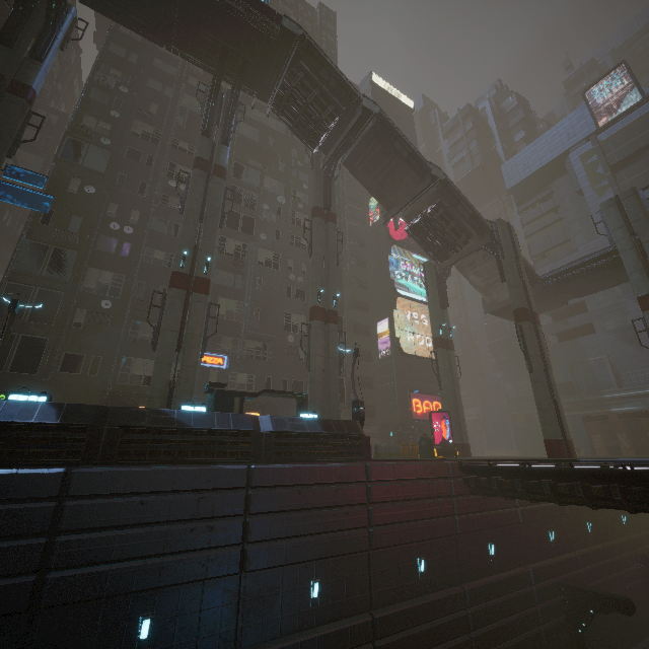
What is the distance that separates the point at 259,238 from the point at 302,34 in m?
15.3

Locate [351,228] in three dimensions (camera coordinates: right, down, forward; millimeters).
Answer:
(3437, -12255, 41500)

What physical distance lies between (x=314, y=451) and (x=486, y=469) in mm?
9718

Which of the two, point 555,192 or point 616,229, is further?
point 555,192

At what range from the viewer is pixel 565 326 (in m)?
40.8

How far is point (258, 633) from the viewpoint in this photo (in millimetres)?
11758

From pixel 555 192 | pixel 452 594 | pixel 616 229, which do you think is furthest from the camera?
pixel 555 192

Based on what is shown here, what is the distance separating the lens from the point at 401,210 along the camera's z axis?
97.6 feet

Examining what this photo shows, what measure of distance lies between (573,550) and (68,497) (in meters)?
30.2

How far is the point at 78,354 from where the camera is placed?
20.8m

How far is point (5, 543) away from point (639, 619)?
128 ft

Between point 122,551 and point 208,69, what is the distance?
2887 centimetres

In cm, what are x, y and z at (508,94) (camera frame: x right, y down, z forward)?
(3938, -4915, 6944)

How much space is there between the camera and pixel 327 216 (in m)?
27.0

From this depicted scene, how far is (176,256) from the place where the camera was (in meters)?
19.2

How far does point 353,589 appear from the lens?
46.0 feet

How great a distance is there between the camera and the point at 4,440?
10.4 m

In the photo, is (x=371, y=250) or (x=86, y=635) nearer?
(x=86, y=635)

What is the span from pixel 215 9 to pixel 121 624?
30728 mm

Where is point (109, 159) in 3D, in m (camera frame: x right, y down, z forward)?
(-16.11, -12.32, 24.27)

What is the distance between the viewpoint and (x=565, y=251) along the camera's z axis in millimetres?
43062

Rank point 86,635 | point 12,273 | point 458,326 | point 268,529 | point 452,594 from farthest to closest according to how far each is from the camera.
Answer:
point 458,326, point 12,273, point 452,594, point 268,529, point 86,635
